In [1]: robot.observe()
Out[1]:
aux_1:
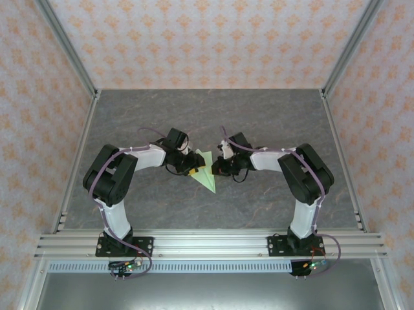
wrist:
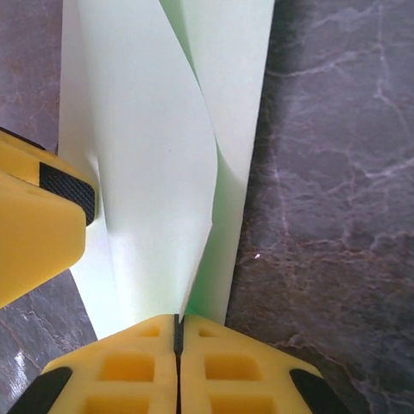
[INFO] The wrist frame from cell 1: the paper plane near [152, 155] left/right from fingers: 0.9 cm to the left
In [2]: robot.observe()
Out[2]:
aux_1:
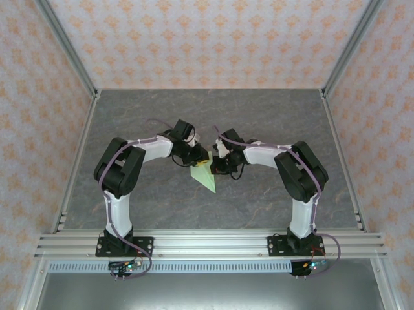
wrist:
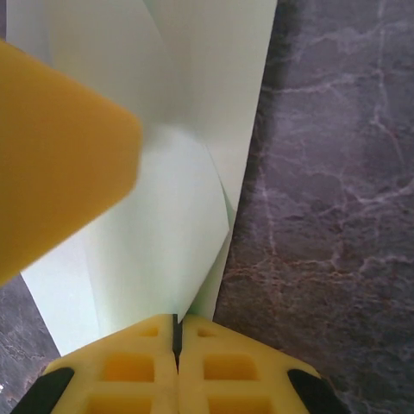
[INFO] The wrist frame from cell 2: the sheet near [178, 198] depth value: 8.2 cm
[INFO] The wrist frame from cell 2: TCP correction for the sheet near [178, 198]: 0.1 cm to the left, 3.8 cm up
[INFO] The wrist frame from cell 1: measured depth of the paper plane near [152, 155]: 9.8 cm
